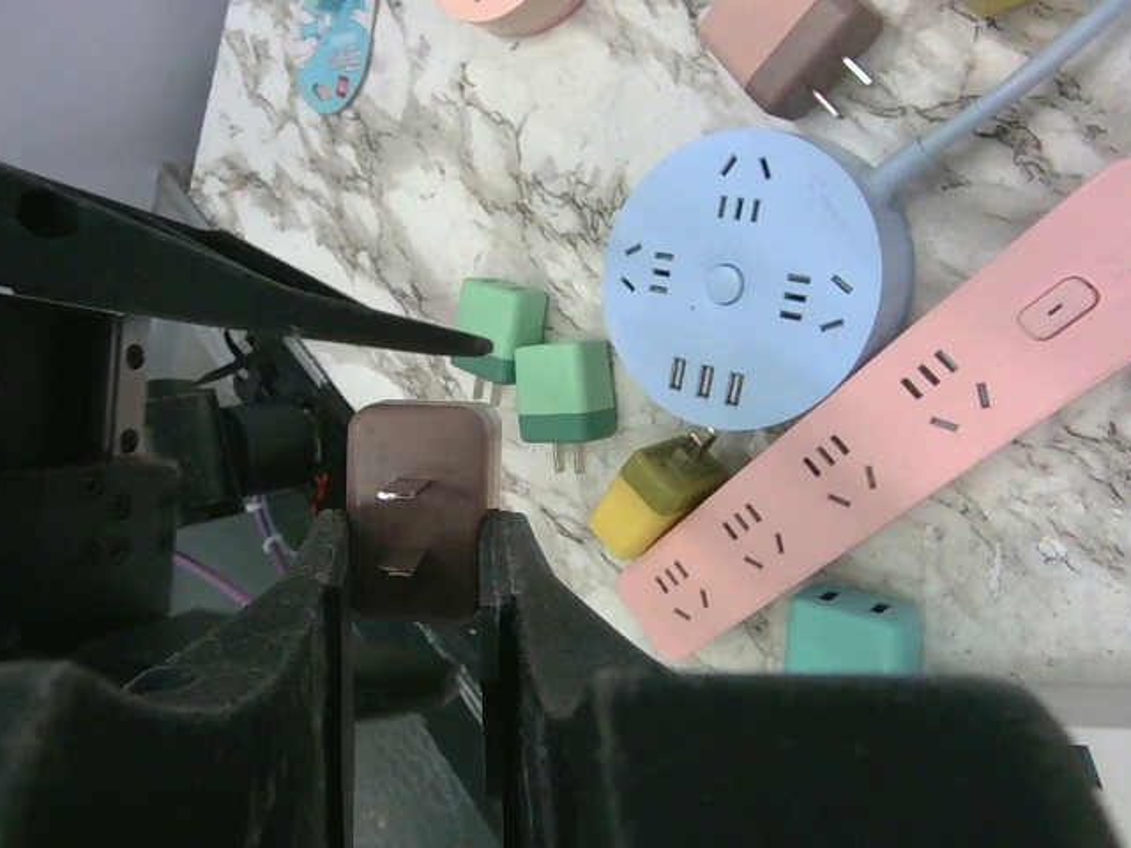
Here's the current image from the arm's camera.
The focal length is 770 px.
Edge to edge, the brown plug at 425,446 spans 2.6 cm.
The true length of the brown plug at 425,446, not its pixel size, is 3.9 cm.
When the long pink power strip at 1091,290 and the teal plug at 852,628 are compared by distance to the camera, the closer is the long pink power strip.
